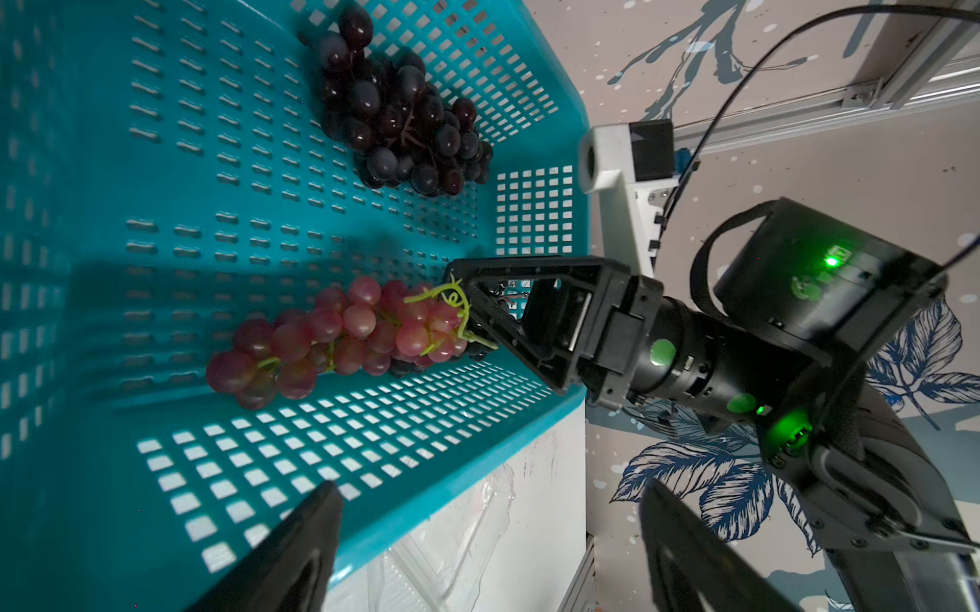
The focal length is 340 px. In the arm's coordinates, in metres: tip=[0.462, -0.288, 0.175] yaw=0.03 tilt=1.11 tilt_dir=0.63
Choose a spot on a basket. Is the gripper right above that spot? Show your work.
Basket: pixel (185, 211)
Going straight down, the gripper lands at: (264, 427)
Gap right in the picture ≈ -0.022 m
Gap up in the picture ≈ 0.093 m
Picture right, in the arm's axes = (cos(yaw), sin(yaw)) = (cos(0.03), sin(0.03)) = (1.000, 0.030)
Picture up, in the arm's axes = (-sin(yaw), cos(yaw)) = (-0.030, 1.000)
Move = gap right × picture right + gap up × picture up = -0.022 × (1.000, 0.030) + 0.093 × (-0.030, 1.000) = (-0.025, 0.092) m
New position = tip + move = (0.462, -0.288) + (-0.025, 0.092) = (0.437, -0.196) m
Distance to move = √((-0.025)² + 0.092²) = 0.095 m
Lined up (within 0.02 m)? 0.095 ≥ 0.02, so no
